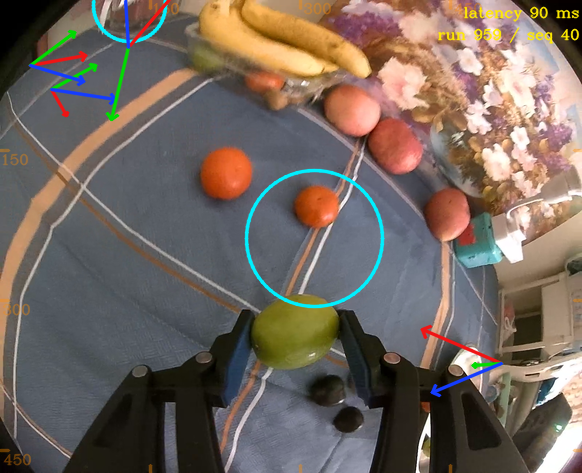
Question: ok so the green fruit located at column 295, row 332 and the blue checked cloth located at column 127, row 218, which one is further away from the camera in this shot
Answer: Looks like the blue checked cloth.

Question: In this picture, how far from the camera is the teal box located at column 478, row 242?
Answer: Its depth is about 284 millimeters.

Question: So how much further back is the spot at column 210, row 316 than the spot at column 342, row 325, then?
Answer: Close to 33 millimeters.

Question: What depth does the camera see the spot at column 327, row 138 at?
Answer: Roughly 231 millimeters from the viewpoint.

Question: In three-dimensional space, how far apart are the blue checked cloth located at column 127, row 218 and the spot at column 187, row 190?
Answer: Around 51 millimeters, point to point.

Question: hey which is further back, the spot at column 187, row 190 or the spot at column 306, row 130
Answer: The spot at column 306, row 130 is the more distant one.

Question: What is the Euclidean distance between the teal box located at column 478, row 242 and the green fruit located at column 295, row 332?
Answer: I get 371 millimeters.

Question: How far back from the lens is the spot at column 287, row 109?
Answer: Depth: 217 millimeters.

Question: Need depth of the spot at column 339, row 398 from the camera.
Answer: Estimated at 147 millimeters.

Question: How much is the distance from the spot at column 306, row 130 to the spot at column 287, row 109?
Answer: 36 millimeters or so.

